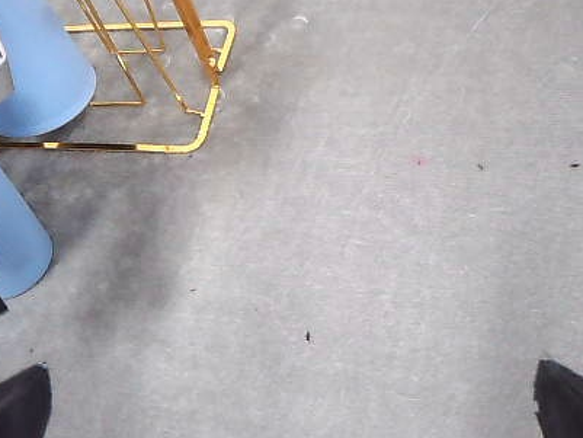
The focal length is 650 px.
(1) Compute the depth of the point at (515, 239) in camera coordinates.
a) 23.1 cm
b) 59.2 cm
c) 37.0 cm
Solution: c
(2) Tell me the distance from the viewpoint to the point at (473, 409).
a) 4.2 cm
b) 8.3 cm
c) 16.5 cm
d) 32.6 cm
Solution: d
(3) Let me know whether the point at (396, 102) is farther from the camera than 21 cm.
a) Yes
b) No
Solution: a
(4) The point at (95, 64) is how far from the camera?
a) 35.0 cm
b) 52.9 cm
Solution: b
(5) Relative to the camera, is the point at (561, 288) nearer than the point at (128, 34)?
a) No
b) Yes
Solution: b
